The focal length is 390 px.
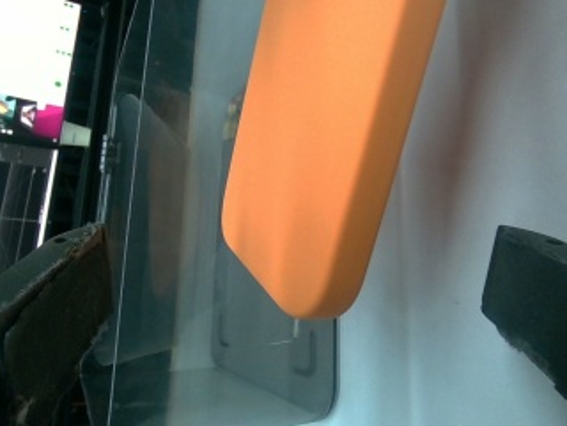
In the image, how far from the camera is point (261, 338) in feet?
0.813

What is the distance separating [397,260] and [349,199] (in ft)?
0.289

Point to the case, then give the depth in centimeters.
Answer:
[314, 178], 9.2 centimeters

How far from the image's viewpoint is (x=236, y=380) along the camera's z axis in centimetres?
26.4

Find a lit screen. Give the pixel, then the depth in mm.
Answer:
[22, 61], 1338 mm

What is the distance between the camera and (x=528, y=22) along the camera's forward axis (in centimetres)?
12.5

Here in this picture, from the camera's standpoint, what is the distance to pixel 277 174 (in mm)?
109

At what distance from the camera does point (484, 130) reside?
0.134 m

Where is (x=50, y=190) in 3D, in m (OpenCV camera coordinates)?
(-0.830, -0.079, 1.322)

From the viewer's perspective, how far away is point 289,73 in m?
0.109

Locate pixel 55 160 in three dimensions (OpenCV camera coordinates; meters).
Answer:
(-0.824, -0.189, 1.344)

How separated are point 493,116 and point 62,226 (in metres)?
1.498

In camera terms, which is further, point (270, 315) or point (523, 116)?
point (270, 315)

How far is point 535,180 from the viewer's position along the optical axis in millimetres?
118

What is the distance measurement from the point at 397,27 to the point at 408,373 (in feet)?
0.410

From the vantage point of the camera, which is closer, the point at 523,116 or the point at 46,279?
the point at 46,279

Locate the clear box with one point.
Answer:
(156, 267)

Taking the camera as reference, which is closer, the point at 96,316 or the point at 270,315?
the point at 96,316

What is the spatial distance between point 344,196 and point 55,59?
65.69 inches

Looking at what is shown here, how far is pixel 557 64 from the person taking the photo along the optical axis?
11.7cm
